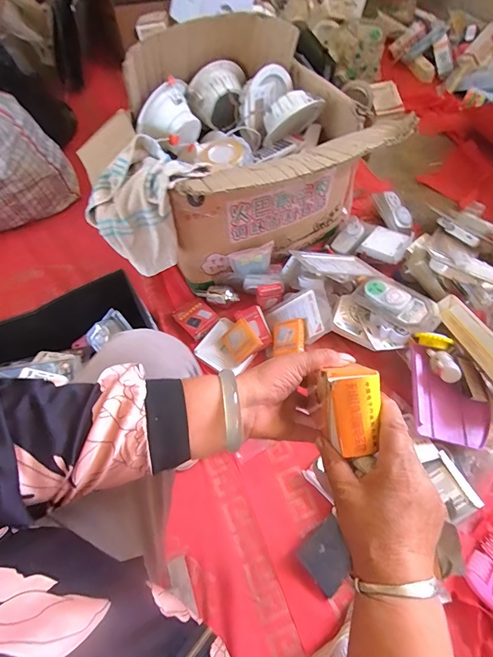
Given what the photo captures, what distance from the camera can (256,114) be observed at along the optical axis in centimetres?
90.9

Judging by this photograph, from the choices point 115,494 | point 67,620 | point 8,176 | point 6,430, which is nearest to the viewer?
point 67,620

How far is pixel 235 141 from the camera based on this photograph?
84.2cm

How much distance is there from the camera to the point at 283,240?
94.9 cm

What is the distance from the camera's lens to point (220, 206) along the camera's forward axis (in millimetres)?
773

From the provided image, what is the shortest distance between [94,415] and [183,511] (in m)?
0.557

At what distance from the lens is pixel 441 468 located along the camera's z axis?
70.8cm

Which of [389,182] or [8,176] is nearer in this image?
[8,176]

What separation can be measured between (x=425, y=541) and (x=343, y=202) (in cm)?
85.9

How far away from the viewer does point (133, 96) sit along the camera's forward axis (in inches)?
31.67

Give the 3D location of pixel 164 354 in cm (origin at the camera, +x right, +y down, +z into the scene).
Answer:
(-9.4, 2.9, 42.4)

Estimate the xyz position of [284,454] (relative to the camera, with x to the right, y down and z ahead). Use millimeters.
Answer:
(83, 274, 805)

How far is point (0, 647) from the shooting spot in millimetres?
174

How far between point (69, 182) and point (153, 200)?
71.0cm

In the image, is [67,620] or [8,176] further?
[8,176]

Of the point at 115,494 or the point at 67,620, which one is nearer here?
the point at 67,620

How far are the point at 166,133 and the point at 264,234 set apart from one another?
0.325 metres

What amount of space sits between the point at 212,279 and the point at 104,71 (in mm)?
1294

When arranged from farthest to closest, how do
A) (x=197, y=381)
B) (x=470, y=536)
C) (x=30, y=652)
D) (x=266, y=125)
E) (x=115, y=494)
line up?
(x=266, y=125) → (x=470, y=536) → (x=115, y=494) → (x=197, y=381) → (x=30, y=652)

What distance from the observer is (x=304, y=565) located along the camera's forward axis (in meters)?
0.694

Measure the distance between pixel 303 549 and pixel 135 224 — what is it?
0.710 metres

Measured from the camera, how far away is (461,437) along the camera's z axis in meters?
0.773

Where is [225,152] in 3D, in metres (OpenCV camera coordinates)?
(-0.046, -0.395, 0.831)
